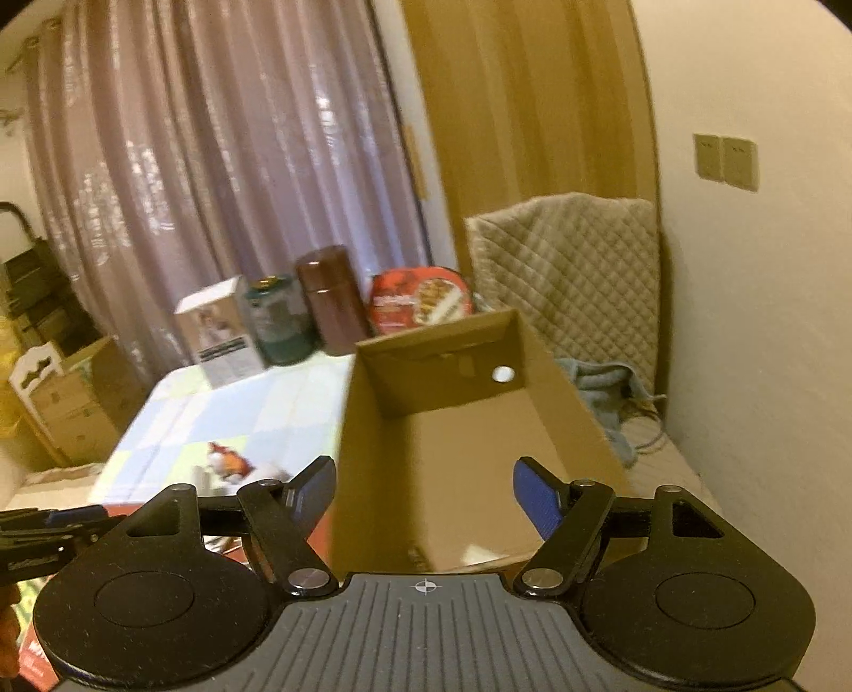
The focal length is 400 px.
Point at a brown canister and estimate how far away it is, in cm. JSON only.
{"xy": [326, 274], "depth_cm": 69.2}
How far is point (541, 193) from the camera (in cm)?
73.7
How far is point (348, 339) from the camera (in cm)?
75.6
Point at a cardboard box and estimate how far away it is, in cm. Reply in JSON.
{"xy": [214, 318], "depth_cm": 69.3}
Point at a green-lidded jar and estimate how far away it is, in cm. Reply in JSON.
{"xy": [282, 320], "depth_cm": 73.5}
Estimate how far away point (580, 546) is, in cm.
6.6
